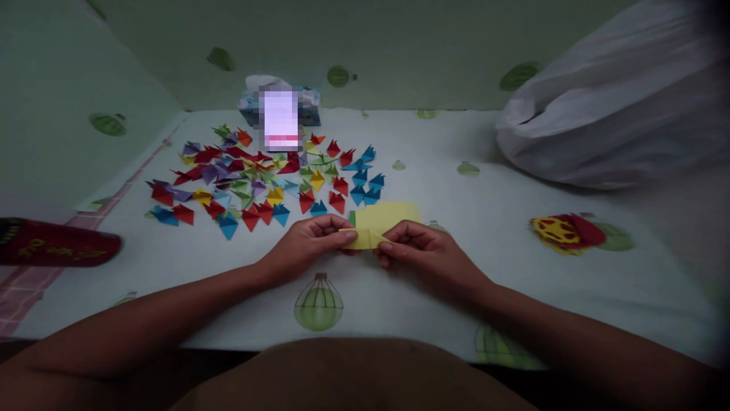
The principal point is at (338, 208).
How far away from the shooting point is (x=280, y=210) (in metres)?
0.292

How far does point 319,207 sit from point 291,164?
0.144m

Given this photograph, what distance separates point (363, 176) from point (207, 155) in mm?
330

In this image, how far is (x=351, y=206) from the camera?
1.013ft

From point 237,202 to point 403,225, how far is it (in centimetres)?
28.3

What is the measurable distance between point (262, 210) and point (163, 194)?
19.2cm

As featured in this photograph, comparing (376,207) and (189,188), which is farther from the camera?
(189,188)

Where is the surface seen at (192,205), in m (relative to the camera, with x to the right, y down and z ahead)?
(-0.260, -0.008, 0.317)

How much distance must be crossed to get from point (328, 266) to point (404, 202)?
18.8cm

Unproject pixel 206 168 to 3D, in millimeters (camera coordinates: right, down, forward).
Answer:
(-249, -102, 338)

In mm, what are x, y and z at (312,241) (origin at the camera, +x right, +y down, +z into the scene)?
(-27, 46, 193)

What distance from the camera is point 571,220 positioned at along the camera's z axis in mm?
281

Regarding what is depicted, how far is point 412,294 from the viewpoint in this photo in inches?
9.45

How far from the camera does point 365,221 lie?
28.7cm

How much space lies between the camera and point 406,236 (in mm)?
217

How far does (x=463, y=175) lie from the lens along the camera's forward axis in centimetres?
34.0

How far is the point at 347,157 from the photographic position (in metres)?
0.356

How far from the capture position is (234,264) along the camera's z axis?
0.253 meters

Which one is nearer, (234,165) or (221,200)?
(221,200)

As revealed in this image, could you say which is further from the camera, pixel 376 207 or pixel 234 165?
pixel 234 165

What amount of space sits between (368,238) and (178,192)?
35.6cm
